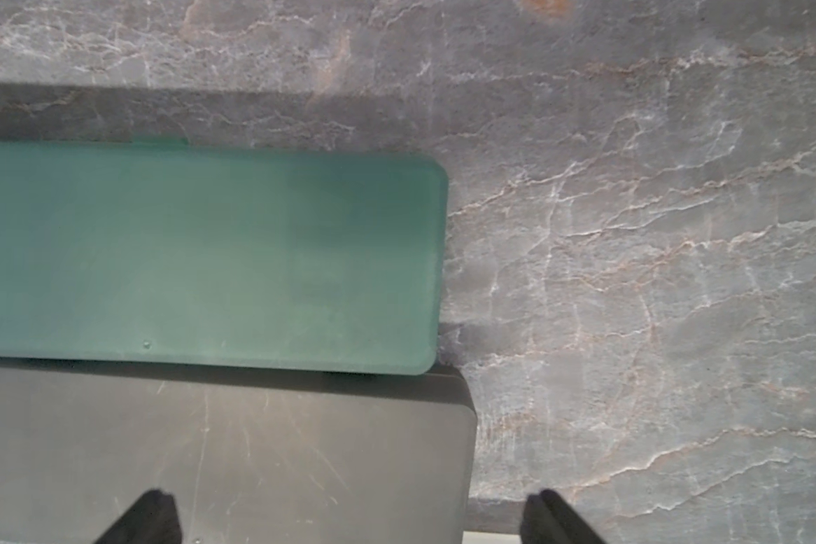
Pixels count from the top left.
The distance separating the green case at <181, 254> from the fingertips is 3.6 in.
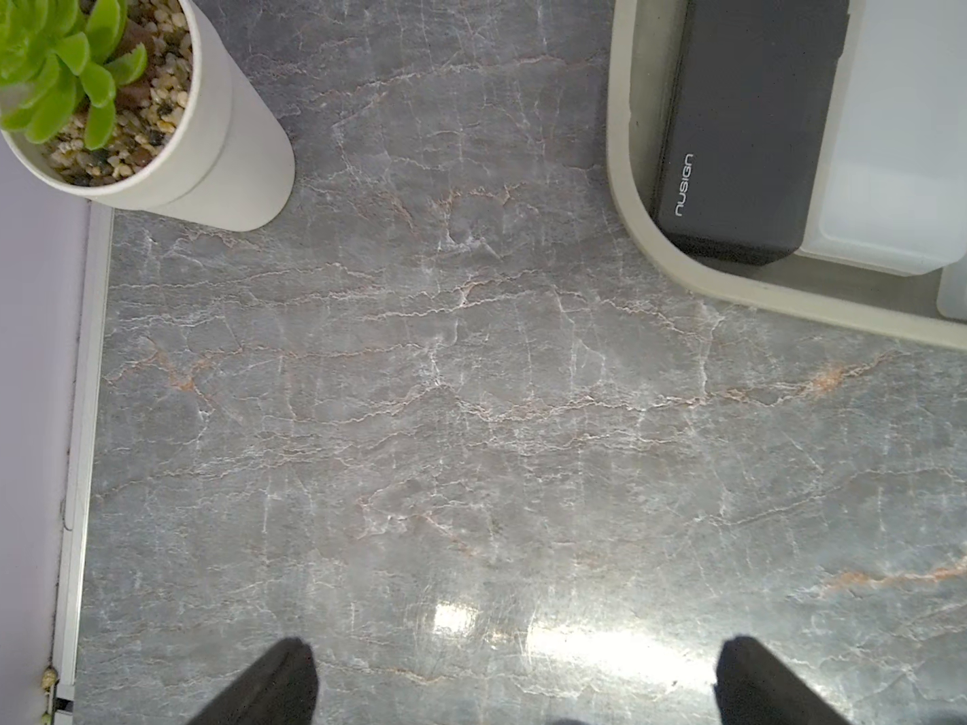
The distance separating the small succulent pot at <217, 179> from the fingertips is 8.9 in.
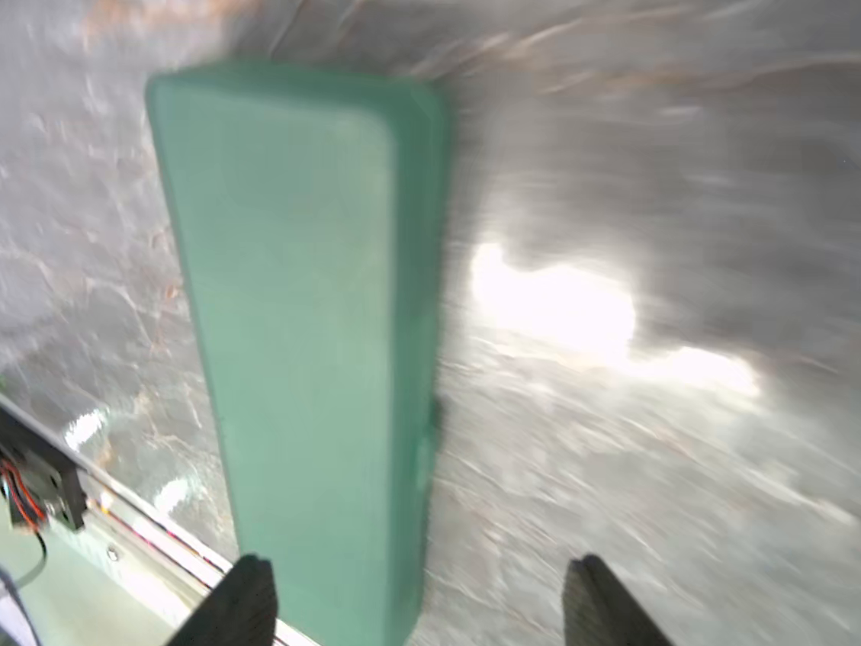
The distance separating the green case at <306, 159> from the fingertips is 3.2 in.
